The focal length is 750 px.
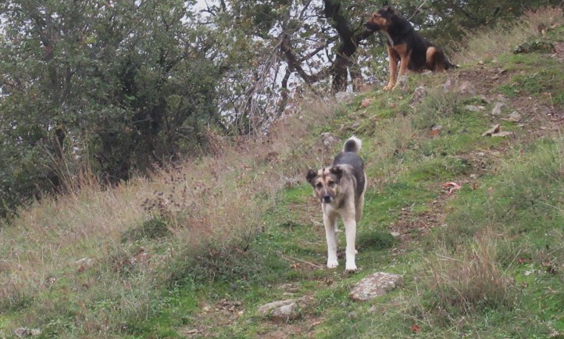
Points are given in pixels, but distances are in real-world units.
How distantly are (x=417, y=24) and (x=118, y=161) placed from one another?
9.38 m

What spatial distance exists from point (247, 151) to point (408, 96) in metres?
3.30

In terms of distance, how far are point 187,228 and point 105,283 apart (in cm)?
119

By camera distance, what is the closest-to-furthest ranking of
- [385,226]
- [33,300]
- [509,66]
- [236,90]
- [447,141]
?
[33,300], [385,226], [447,141], [509,66], [236,90]

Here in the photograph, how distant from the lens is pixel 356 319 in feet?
22.5

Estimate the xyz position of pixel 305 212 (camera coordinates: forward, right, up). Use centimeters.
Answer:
(1075, 33, -61)

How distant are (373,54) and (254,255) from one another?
11794mm

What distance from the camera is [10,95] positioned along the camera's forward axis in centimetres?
1617

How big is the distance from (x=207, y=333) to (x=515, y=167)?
4660 millimetres

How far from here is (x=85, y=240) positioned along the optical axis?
411 inches

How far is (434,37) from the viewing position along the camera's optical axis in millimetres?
22030

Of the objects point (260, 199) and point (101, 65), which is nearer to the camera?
point (260, 199)

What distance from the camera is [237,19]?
1844 centimetres

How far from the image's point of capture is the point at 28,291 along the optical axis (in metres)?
8.29

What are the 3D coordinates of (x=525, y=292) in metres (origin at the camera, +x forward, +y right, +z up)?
(6.28, 2.06, -1.04)

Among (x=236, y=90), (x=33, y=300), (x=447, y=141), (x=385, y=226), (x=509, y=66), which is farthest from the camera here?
(x=236, y=90)

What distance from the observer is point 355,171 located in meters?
9.46

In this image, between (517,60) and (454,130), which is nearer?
(454,130)

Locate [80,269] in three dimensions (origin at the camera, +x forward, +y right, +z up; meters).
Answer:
(9.12, -2.43, -1.21)

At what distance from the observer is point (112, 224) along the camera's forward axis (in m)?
10.3

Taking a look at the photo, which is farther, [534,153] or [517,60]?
[517,60]

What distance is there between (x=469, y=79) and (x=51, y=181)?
876 centimetres

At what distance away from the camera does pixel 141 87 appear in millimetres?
17777
